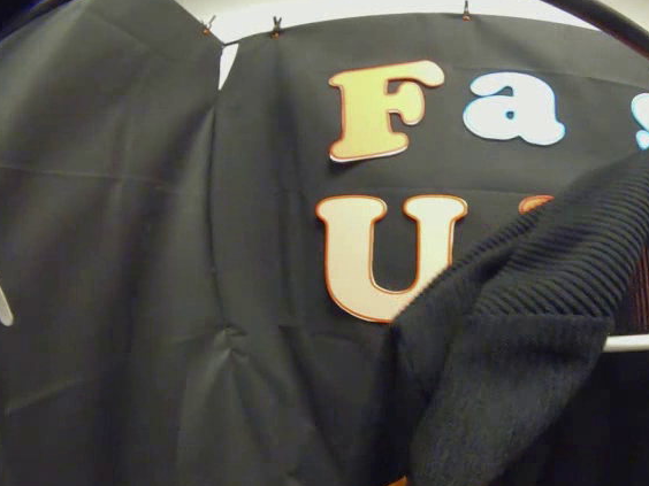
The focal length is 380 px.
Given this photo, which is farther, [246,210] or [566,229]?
[246,210]

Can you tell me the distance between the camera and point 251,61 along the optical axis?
1.028 m

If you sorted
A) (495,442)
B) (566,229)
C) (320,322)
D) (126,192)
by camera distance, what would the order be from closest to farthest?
(495,442) < (566,229) < (126,192) < (320,322)

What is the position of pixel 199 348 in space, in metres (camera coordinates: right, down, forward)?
(-0.306, 0.261, 0.803)

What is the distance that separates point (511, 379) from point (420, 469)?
4.8 cm

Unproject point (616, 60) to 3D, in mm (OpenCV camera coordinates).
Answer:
(756, -683, 699)

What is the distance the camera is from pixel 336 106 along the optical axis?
35.03 inches

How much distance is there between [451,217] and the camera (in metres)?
0.720

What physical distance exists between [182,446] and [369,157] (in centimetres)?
84.7

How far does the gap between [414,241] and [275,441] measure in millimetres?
678

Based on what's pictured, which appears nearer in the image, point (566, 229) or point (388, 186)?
point (566, 229)

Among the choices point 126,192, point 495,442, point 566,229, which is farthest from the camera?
point 126,192

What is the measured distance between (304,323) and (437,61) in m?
0.835

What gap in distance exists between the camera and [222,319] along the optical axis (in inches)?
34.82

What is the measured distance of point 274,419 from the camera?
84.2 cm

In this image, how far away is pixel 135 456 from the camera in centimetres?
53.8

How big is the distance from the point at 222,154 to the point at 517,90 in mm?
758

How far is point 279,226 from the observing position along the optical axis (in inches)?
36.25

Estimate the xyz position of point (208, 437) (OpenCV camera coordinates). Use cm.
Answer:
(-30.7, 48.8, 73.1)

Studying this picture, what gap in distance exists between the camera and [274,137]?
953 millimetres

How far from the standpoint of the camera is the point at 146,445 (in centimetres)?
57.9

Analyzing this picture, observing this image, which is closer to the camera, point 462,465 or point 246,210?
point 462,465

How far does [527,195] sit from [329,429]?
78.4 cm
